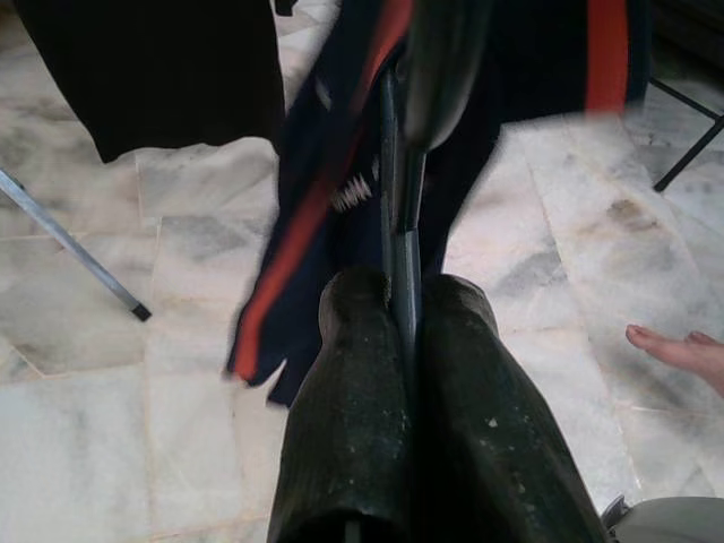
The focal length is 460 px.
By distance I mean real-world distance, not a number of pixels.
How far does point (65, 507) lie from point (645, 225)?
4.167 feet

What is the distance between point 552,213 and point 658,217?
0.864 feet

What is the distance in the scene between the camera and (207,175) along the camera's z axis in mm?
1033

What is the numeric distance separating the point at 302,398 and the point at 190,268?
0.92m

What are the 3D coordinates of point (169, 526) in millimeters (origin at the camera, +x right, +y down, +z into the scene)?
(-308, 394, 699)

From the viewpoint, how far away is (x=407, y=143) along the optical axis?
0.222 ft

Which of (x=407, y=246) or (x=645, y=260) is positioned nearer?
(x=407, y=246)

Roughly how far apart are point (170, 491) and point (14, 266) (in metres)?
0.55

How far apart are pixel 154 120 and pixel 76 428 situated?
1.941 ft

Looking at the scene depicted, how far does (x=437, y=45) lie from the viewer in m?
0.06

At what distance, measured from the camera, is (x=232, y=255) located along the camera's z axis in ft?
3.07

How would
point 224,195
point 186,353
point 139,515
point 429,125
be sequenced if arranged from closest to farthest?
1. point 429,125
2. point 139,515
3. point 186,353
4. point 224,195

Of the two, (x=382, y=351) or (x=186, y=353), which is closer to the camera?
(x=382, y=351)

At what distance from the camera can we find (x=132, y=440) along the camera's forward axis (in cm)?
75.4

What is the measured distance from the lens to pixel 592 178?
44.86 inches

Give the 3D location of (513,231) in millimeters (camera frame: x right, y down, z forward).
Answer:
(324, -88, 1034)

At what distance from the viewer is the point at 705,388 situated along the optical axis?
887mm

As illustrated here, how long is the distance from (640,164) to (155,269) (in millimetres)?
1190

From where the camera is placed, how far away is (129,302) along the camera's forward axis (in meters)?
0.83

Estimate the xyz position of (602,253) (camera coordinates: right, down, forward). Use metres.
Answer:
(0.521, -0.037, 1.024)

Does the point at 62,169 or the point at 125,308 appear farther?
the point at 62,169

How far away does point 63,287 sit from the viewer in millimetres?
875

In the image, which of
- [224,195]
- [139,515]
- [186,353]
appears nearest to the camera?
[139,515]
